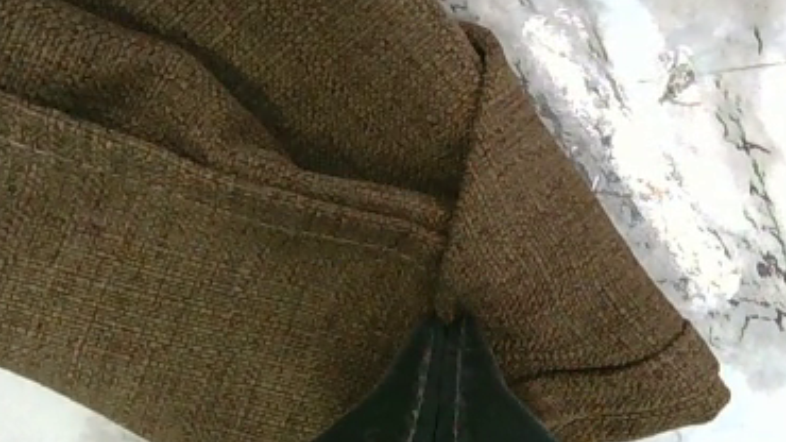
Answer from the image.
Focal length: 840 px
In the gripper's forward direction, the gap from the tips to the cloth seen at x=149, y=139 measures 0.4 inches.
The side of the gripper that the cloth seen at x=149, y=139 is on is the left.
